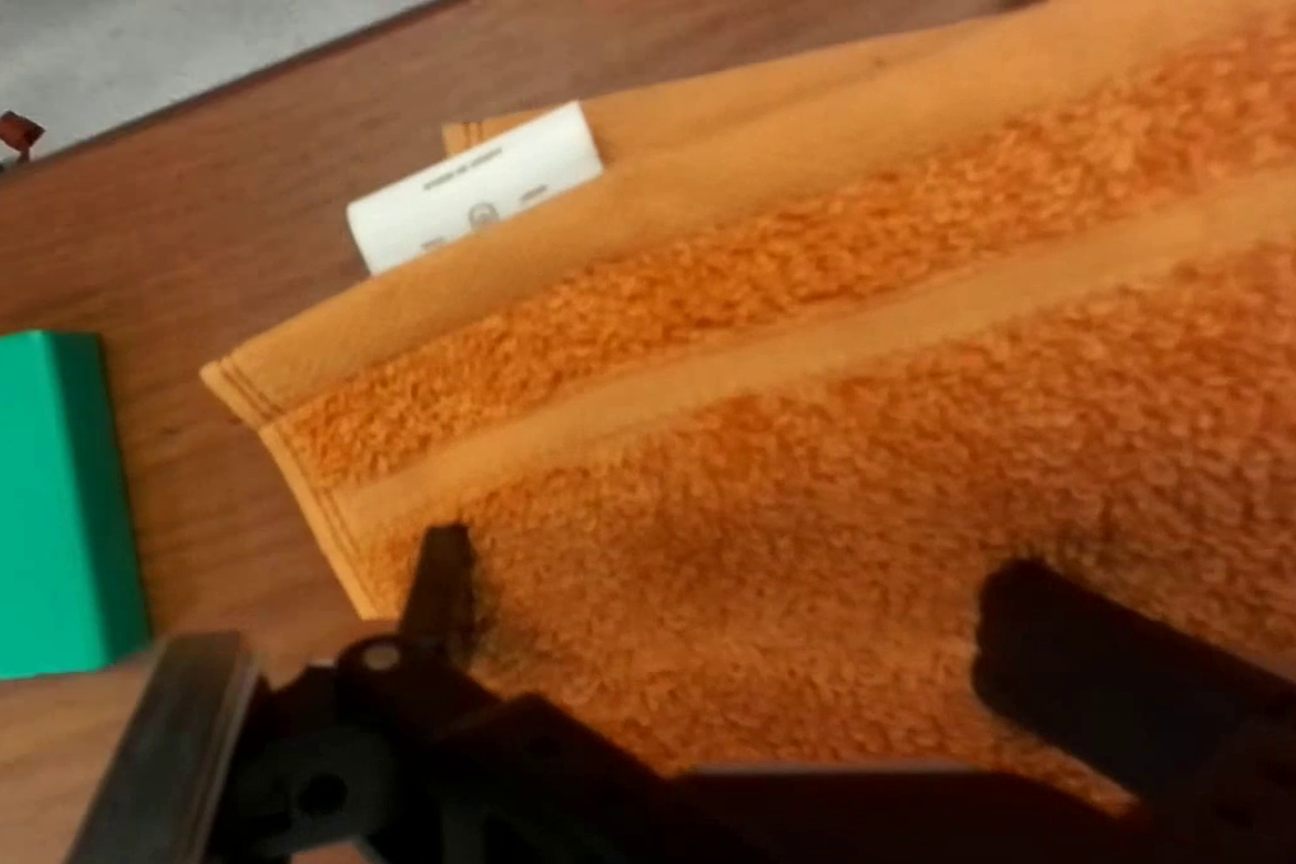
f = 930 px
**Shifting my gaze from the small green rectangular block near (x=22, y=503) to the small white printed tag near (x=475, y=187) in this shot, do my eyes move right or left?**
Right.

**Suppose someone at the camera is told the small white printed tag near (x=475, y=187) is leftward of the small green rectangular block near (x=22, y=503). Were they told the truth?**
No.

**If the items were numbered upward starting from the bottom of the picture, which of the small green rectangular block near (x=22, y=503) or the small white printed tag near (x=475, y=187) gets the larger number?**
The small white printed tag.

